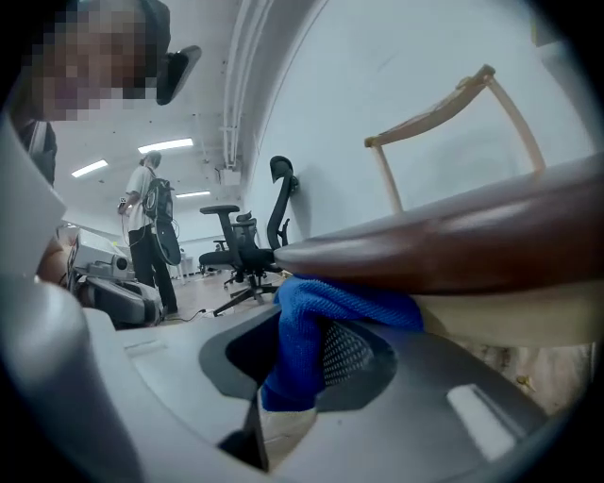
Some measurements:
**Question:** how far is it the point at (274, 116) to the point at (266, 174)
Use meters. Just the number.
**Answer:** 0.841

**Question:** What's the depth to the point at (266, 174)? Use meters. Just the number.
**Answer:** 2.047

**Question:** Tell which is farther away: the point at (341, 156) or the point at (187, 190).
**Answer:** point at (187, 190)

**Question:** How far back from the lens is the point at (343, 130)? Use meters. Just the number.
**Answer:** 0.641

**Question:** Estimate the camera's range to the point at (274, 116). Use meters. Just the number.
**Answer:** 1.429

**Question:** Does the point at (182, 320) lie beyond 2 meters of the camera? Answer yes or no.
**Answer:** no

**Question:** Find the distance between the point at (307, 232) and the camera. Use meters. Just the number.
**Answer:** 1.187

